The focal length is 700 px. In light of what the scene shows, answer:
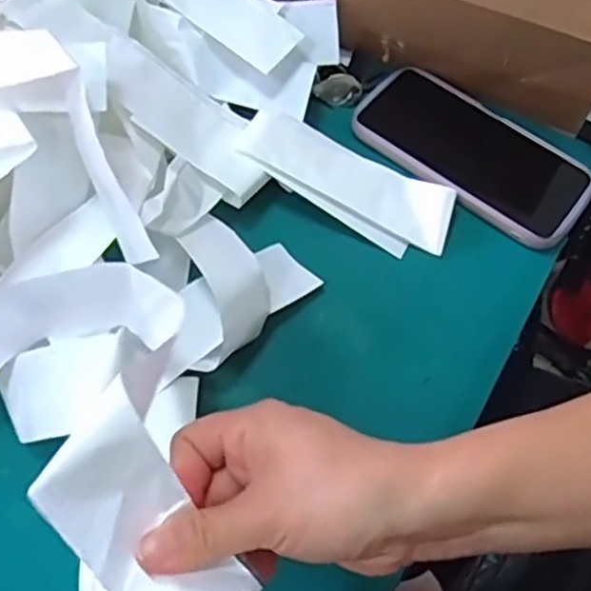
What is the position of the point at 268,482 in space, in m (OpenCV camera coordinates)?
(-0.010, 0.074, 0.287)

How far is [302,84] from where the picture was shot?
496 mm

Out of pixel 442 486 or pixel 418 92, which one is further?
pixel 418 92

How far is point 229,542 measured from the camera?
282 mm

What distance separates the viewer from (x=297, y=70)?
19.58 inches

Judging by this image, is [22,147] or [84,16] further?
[84,16]

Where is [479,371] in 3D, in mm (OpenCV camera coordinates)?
(112, 46, 427)

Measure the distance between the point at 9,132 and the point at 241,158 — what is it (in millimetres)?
139

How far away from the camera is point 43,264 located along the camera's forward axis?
1.320ft

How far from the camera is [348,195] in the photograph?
0.458m

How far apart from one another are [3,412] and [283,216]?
0.201 meters

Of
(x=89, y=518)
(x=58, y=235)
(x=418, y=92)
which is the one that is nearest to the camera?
(x=89, y=518)

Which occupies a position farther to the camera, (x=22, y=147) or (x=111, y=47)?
(x=111, y=47)

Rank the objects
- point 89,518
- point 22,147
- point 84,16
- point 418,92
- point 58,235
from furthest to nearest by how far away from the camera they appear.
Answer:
point 418,92, point 84,16, point 58,235, point 22,147, point 89,518

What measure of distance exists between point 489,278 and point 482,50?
0.526 ft

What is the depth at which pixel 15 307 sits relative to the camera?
371 millimetres

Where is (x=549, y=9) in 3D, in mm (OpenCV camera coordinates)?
(157, -177, 416)

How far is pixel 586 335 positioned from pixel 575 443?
96.6 centimetres

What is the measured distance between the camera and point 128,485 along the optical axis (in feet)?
0.914

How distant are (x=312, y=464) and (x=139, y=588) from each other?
0.078m

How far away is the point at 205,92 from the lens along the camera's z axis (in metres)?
0.478

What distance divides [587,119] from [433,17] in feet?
0.505

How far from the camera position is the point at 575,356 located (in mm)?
1209
